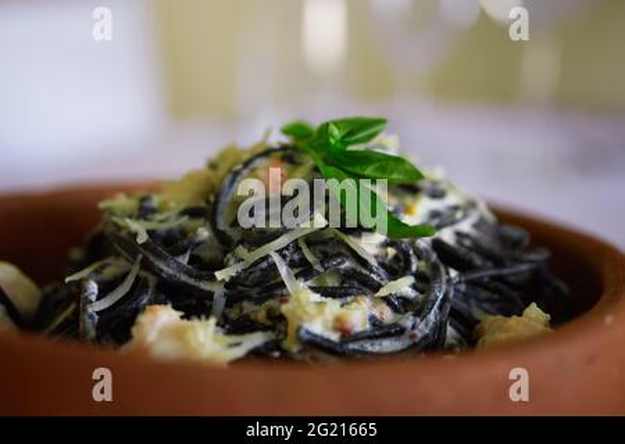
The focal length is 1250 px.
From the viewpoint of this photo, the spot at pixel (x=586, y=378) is 12.5 inches away.
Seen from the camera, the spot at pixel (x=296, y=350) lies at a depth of 12.6 inches.
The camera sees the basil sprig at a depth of 14.3 inches.
